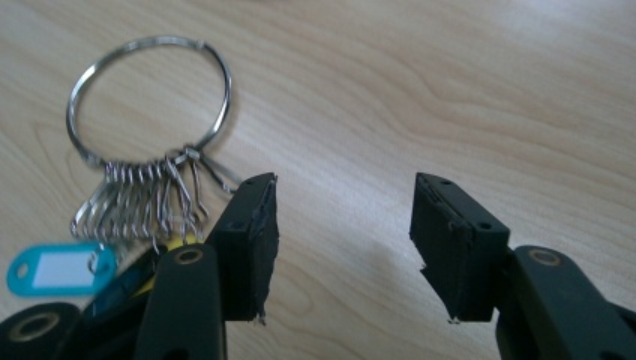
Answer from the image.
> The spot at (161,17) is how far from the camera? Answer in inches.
It's roughly 7.8 in from the lens.
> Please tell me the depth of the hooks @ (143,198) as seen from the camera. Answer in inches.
It's roughly 5.8 in from the lens.
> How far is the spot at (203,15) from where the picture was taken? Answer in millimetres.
The camera is 197 mm from the spot at (203,15).
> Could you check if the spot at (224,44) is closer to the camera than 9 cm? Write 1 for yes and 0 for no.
0
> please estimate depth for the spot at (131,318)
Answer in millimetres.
The camera is 62 mm from the spot at (131,318).
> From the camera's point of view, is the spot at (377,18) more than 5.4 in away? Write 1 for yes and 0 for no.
1
